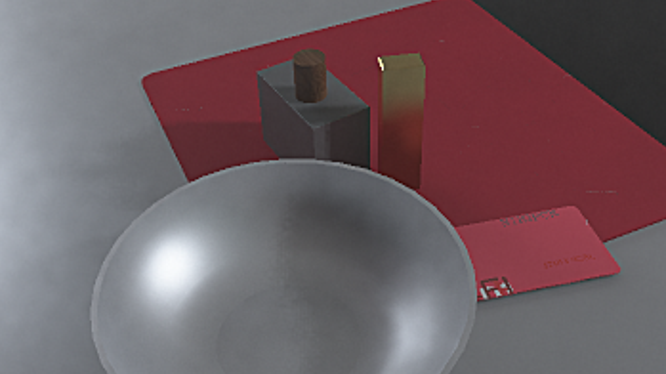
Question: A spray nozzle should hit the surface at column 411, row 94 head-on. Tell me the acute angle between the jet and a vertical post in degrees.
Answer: 90 deg

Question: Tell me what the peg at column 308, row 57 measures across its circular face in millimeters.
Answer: 19 millimetres

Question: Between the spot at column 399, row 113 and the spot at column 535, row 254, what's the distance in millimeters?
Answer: 106 millimetres

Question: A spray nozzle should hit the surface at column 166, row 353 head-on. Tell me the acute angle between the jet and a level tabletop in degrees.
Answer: 54 deg

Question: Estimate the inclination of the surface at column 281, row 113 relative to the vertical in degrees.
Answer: 1 deg

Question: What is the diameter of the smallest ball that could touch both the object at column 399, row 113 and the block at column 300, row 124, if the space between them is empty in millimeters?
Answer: 4 millimetres

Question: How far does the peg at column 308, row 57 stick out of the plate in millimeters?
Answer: 26 millimetres

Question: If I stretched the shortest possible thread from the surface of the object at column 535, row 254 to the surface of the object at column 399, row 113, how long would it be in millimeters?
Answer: 37 millimetres

